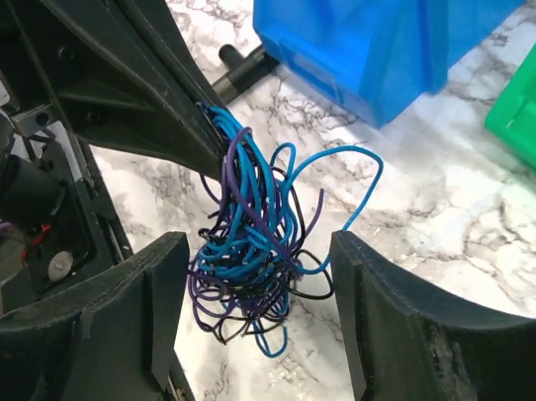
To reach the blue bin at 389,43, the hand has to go right.
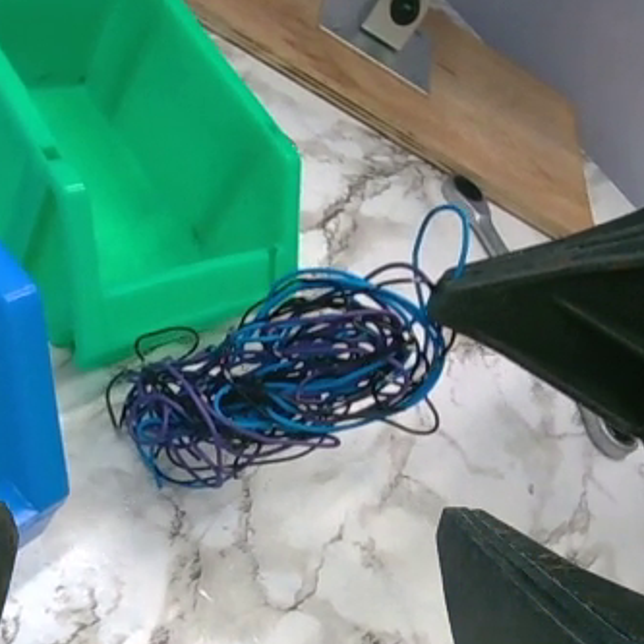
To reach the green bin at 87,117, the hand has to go left.
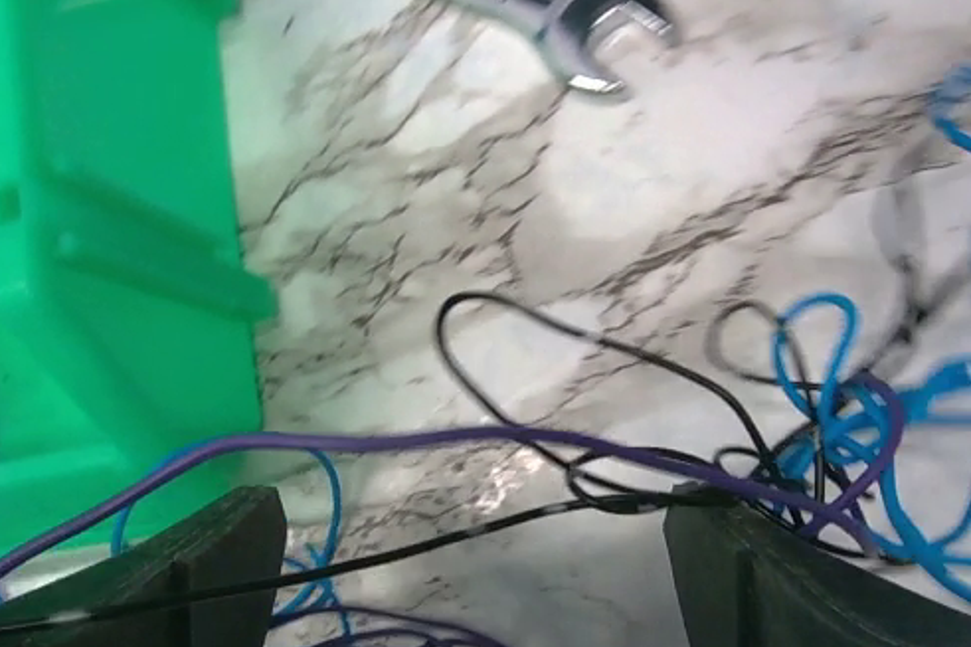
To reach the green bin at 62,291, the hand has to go left.
